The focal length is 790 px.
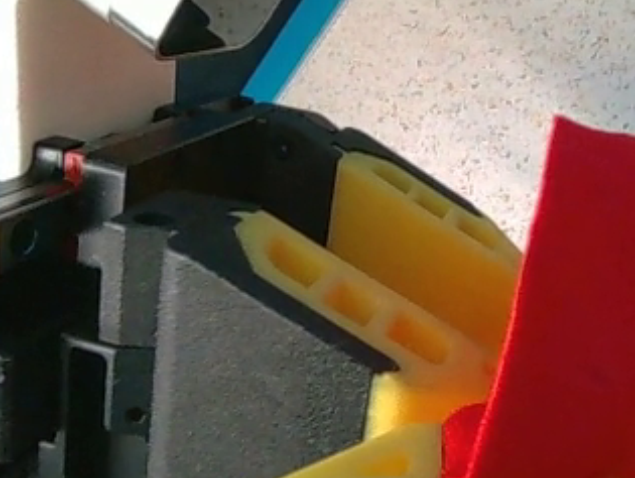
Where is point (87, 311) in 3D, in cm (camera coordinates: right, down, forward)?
(-3.8, 1.2, 14.2)

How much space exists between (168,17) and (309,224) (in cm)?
6.3

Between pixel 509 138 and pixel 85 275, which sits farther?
pixel 509 138

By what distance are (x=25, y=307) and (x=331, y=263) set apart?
5.1 cm

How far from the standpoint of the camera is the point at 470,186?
40.7 cm

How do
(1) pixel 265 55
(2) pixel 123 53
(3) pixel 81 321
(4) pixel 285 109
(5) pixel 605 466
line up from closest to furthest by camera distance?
(5) pixel 605 466 → (3) pixel 81 321 → (2) pixel 123 53 → (4) pixel 285 109 → (1) pixel 265 55

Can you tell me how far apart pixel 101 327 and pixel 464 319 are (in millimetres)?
77

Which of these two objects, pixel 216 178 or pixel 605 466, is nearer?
pixel 605 466

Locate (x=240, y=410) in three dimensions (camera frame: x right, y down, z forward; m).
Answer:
(-0.010, 0.024, 0.117)

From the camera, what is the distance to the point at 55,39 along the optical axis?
14.5cm

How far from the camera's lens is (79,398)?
136 millimetres

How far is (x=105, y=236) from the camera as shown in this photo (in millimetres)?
123

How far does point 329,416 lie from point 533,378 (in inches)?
1.79

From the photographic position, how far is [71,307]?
5.62 inches

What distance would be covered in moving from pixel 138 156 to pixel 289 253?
0.03 meters

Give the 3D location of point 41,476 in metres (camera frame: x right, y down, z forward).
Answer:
(-0.045, 0.039, 0.141)

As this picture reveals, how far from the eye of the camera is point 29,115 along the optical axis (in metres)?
0.15

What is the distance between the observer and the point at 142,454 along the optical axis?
5.55 inches

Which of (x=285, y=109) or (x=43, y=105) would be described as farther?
(x=285, y=109)

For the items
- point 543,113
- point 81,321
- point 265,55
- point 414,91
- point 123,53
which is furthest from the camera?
point 265,55

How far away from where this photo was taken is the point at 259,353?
11.4 cm

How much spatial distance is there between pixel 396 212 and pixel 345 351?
0.212 feet

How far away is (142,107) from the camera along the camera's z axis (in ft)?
0.55
